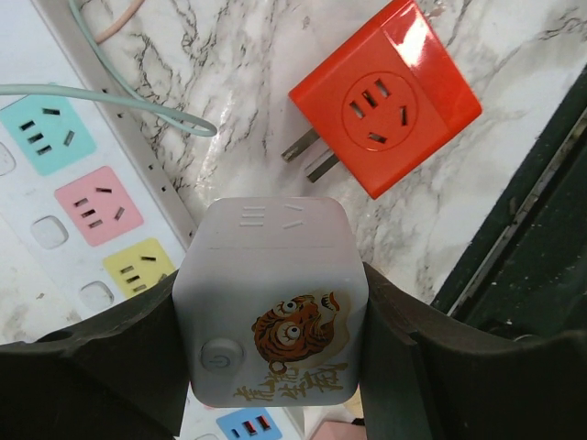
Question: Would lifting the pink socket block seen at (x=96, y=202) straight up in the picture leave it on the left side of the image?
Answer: yes

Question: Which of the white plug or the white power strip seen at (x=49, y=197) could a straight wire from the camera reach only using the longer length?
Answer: the white power strip

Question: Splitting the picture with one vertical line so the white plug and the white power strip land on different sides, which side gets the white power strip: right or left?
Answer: left

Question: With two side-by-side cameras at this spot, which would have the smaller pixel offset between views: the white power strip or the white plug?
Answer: the white power strip

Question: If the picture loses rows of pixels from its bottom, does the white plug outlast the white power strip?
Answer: no

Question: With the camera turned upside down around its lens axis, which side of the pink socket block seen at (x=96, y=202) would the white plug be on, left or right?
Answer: left

